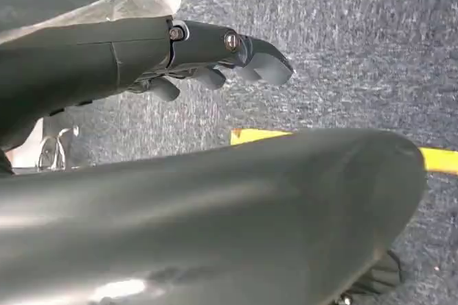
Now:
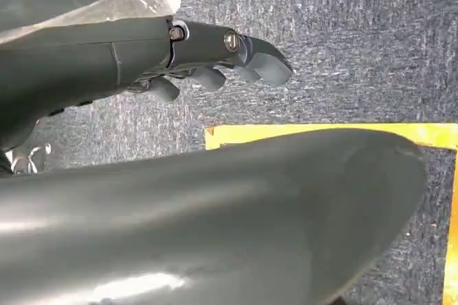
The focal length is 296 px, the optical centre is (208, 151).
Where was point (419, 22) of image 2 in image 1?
out of view
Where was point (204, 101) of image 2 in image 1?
[234, 102]
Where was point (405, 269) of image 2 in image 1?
[429, 304]
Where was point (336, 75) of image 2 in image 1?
[377, 91]
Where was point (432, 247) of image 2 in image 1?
out of view
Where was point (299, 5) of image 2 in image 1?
[345, 12]
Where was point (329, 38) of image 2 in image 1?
[375, 50]
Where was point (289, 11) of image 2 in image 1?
[333, 16]
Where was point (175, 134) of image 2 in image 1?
[201, 132]
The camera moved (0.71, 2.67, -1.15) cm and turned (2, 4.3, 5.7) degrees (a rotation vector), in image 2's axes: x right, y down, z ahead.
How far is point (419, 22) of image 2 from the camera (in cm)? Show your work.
Same point in image 1: out of view, so can't triangulate
Estimated depth ≈ 47.6 cm
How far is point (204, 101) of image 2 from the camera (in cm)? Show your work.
Same point in image 1: (234, 102)
Lens distortion: small
Without the rotation = (234, 102) rotated by (-2, -4.3, -5.7) degrees = (207, 111)
Parallax in y = 111 - 101 = 10 px
Pixels from centre = 111 - 151 = -40 px
Depth = (focal length × move down - pixels from centre × move ahead) / parallax = (296 × 2.67 - (-40) × (-1.15)) / 10 = (790.32 - 46) / 10 = 744.32 / 10 = 74.4 cm
